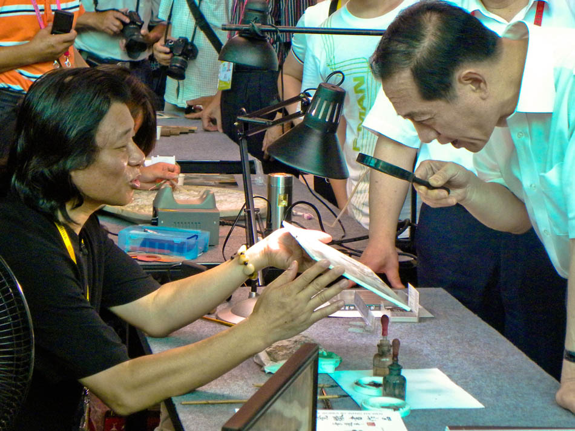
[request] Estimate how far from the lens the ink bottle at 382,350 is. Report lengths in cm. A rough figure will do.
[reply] The camera is 171 cm from the ink bottle at 382,350.
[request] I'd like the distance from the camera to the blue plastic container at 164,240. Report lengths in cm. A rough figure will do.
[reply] About 230 cm.
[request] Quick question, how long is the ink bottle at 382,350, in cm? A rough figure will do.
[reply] Roughly 10 cm at its longest.
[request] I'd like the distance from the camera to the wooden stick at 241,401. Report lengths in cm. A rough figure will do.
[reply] The camera is 163 cm from the wooden stick at 241,401.
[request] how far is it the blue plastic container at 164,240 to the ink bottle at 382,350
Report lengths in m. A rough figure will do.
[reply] ~0.74 m
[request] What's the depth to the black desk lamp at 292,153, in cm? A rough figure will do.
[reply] It's about 186 cm away.
